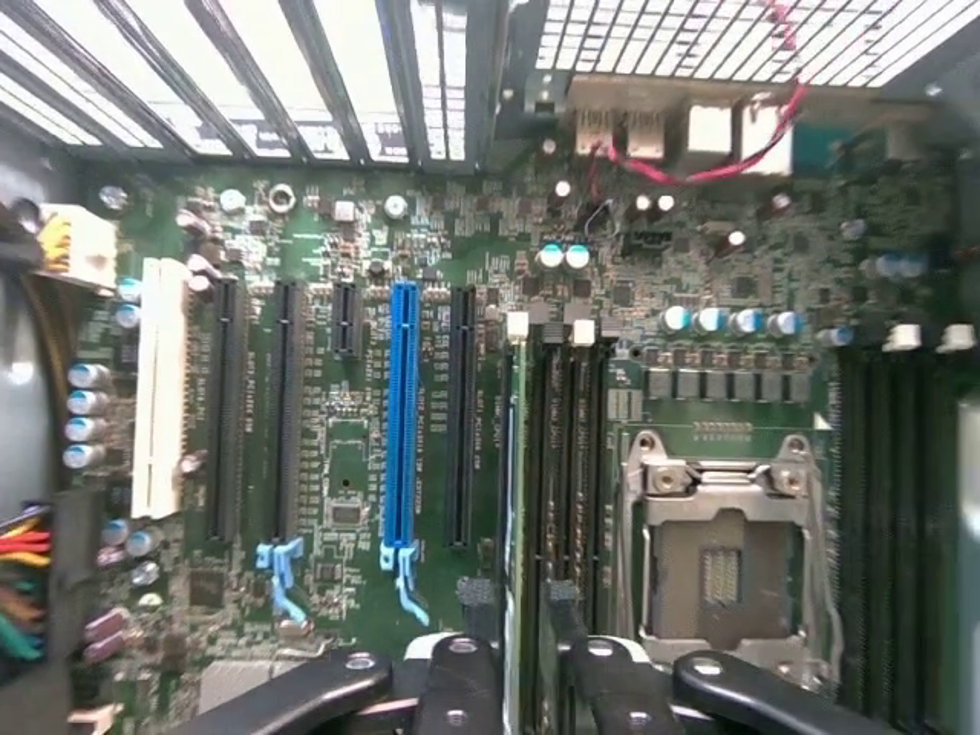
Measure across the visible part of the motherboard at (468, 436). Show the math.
Actual size ≈ 30.3 cm
Edges: (80, 439), (928, 433)
Apparent size = sqrt((928 - 80)^2 + (439 - 433)^2) = 848 px
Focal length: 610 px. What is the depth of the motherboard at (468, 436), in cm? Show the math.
Distance = focal length * actual size / apparent size = 610 * 30.3 / 848 = 21.8 cm
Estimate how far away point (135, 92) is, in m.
0.169
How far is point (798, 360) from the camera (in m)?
0.223
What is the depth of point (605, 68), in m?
0.183
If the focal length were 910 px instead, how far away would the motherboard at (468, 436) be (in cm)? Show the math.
Distance = focal length * actual size / apparent size = 910 * 30.3 / 848 = 32.5 cm
